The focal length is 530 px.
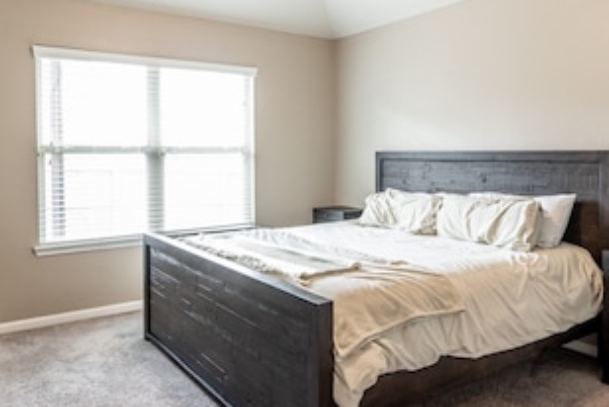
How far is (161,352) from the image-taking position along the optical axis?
3.60 m

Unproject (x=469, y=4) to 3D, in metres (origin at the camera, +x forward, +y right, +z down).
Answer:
(4.15, 1.33, -1.60)

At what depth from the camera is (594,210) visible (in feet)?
11.2

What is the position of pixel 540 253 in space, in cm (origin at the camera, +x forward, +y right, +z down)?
(310, 138, 28)

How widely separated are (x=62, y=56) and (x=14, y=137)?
0.70 metres

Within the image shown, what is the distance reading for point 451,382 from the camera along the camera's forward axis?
2567 millimetres

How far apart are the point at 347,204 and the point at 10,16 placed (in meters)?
3.41

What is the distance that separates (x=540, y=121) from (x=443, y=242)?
114 centimetres

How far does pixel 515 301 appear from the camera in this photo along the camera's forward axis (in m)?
2.76

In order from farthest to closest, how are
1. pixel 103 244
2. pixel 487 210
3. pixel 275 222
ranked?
1. pixel 275 222
2. pixel 103 244
3. pixel 487 210

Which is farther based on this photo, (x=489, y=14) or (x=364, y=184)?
(x=364, y=184)

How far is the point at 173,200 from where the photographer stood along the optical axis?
472cm

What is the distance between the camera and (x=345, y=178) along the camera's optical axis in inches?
220

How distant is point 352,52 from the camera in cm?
534

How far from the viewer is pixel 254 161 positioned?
16.7 feet

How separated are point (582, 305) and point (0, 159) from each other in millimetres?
4006

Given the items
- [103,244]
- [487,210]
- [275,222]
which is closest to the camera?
[487,210]

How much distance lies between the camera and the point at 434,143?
455 cm

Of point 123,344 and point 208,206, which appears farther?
point 208,206

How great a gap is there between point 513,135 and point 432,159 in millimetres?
734

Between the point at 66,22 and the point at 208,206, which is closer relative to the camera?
the point at 66,22

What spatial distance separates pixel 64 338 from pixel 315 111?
3083mm

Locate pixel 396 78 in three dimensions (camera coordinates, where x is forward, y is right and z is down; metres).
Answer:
(4.87, 0.86, -1.18)
